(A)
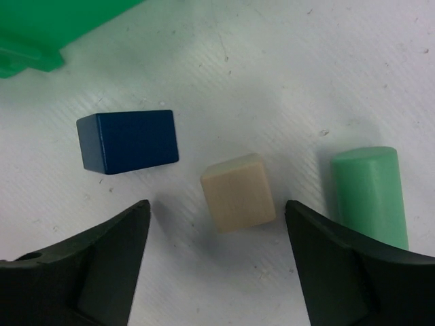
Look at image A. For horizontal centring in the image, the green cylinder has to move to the left.
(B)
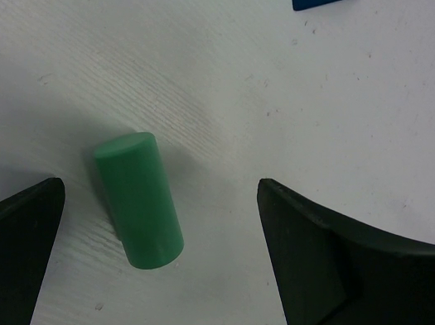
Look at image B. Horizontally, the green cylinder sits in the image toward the left.
